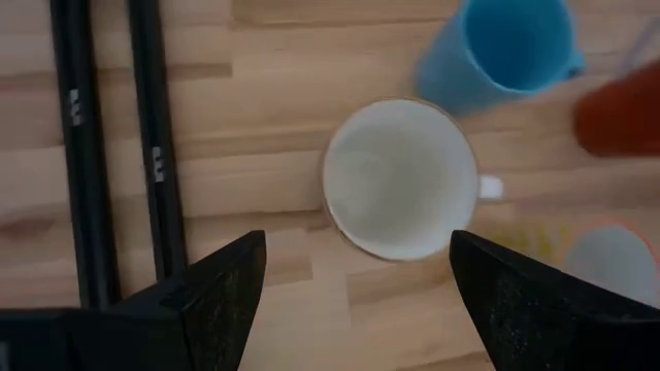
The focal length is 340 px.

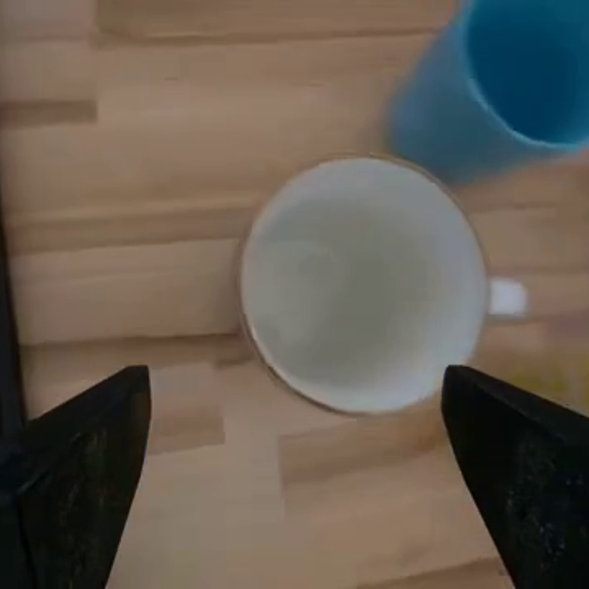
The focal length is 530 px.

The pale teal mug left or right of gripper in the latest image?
Right.

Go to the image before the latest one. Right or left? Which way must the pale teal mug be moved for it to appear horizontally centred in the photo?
Left.

